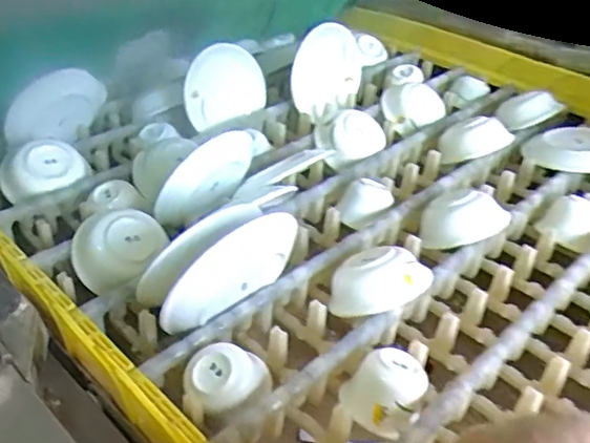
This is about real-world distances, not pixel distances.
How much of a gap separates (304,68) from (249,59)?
0.089m

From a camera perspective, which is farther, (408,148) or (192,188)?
(408,148)

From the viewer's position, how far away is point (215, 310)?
59.4cm

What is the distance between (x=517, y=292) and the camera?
70.2 centimetres

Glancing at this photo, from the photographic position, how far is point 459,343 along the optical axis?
2.084 feet

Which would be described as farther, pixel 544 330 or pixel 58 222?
pixel 58 222

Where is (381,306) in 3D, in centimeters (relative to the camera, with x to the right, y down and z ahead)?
(8.6, 8.4, 61.6)

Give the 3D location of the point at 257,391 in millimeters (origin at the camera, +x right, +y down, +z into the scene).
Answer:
(-34, 154, 562)

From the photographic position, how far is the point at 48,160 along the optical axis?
2.677 ft

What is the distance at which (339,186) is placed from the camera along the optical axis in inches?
32.60

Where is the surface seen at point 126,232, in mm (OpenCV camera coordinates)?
(-187, 12, 685)

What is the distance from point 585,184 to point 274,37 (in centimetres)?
63.5

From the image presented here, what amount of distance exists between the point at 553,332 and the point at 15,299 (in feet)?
1.814

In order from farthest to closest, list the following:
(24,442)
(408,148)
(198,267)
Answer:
(408,148)
(24,442)
(198,267)

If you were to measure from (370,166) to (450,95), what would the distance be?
0.305 meters

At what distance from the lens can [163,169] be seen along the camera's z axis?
0.788m

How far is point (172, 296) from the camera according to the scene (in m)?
0.546

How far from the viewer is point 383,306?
0.617 m

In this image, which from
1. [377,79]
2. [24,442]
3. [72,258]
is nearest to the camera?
[72,258]

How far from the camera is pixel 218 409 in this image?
53.6 centimetres

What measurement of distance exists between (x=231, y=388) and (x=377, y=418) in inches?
5.11

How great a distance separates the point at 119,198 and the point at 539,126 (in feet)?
2.146

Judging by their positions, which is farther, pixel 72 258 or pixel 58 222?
pixel 58 222
